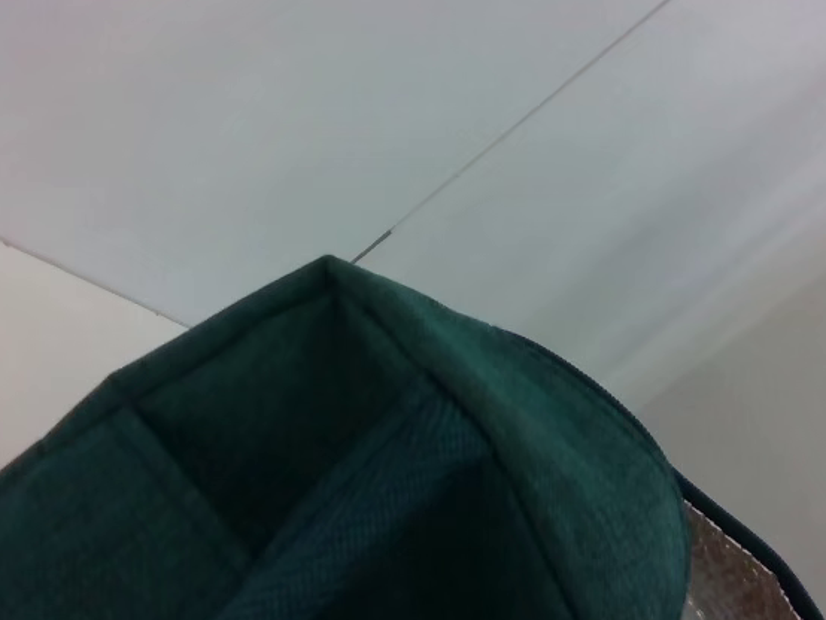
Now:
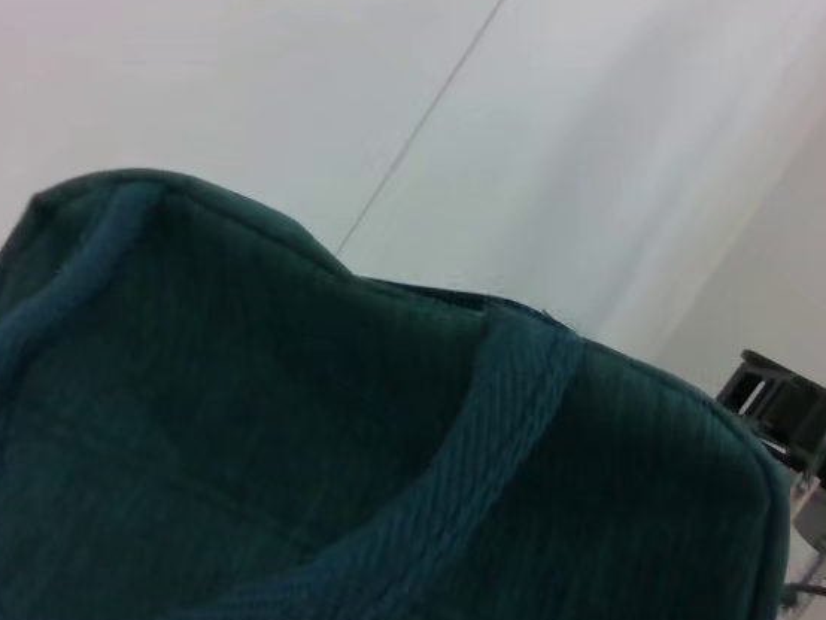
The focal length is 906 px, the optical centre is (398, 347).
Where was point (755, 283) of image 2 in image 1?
[803, 341]
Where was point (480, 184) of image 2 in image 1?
[588, 172]
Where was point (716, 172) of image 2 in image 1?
[810, 222]
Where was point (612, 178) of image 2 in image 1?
[713, 201]
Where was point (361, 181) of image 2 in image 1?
[475, 137]
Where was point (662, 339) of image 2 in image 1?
[693, 366]
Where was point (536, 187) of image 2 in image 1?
[638, 189]
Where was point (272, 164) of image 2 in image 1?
[395, 96]
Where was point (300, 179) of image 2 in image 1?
[417, 119]
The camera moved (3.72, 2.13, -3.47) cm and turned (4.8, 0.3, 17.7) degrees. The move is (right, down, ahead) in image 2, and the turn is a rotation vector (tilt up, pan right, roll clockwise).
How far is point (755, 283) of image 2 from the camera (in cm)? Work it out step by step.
Match in image 1: (803, 341)
Lens distortion: small
Without the rotation = (803, 341) rotated by (-4.8, -0.3, -17.7) degrees = (787, 294)
Disparity in x = 787 - 755 = 32 px
Pixels from centre = 787 - 398 = 389 px
Depth = (focal length · move right - pixels from centre · move ahead) / disparity = (906 · 3.72 - 389 · (-3.47)) / 32 = (3370.32 - (-1349.83)) / 32 = 4720.15 / 32 = 147.5 cm
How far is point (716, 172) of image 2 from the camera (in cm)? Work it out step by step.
Match in image 1: (810, 222)
Lens distortion: small
Without the rotation = (810, 222) rotated by (-4.8, -0.3, -17.7) degrees = (754, 181)
Disparity in x = 754 - 716 = 38 px
Pixels from centre = 754 - 398 = 356 px
Depth = (focal length · move right - pixels from centre · move ahead) / disparity = (906 · 3.72 - 356 · (-3.47)) / 38 = (3370.32 - (-1235.32)) / 38 = 4605.64 / 38 = 121.2 cm
